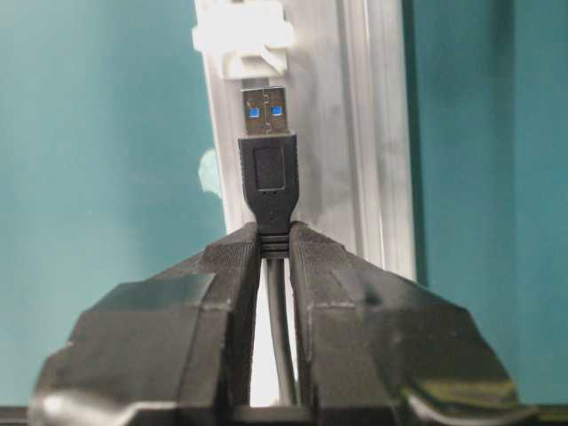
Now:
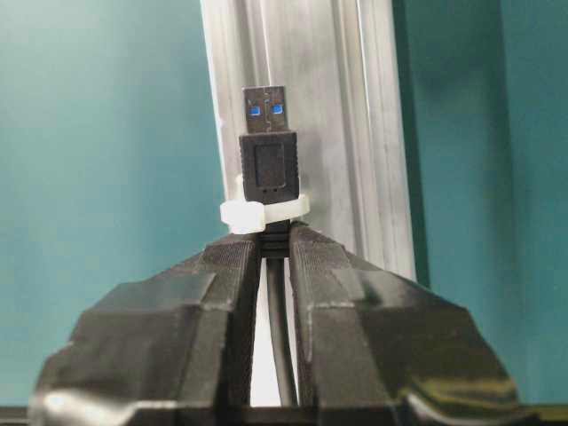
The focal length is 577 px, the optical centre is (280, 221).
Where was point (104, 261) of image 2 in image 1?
[66, 118]
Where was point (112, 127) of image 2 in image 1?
out of view
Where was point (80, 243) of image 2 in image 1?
[38, 98]
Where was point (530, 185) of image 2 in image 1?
[534, 34]
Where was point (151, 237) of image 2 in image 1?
[117, 91]
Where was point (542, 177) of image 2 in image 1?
[548, 26]
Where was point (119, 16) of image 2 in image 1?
out of view
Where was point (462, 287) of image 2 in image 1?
[455, 149]
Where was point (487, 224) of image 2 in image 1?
[485, 78]
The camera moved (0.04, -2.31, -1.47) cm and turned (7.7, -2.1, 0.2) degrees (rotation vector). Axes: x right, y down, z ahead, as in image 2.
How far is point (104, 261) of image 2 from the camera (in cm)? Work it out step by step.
In image 1: (66, 118)
Lens distortion: small
Corrected for the turn = (66, 118) rotated by (-7.7, 2.1, -0.2) degrees = (92, 198)
Parallax in y = 198 − 261 = -63 px
Pixels from centre = 198 − 221 = -23 px
Depth = (focal length × move down − pixels from centre × move ahead) / parallax = (577 × (-2.31) − (-23) × (-1.47)) / (-63) = (-1332.87 − 33.81) / (-63) = -1366.68 / (-63) = 21.7 cm
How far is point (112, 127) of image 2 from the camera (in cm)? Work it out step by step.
In image 1: out of view, so can't triangulate
Estimated depth ≈ 21.3 cm
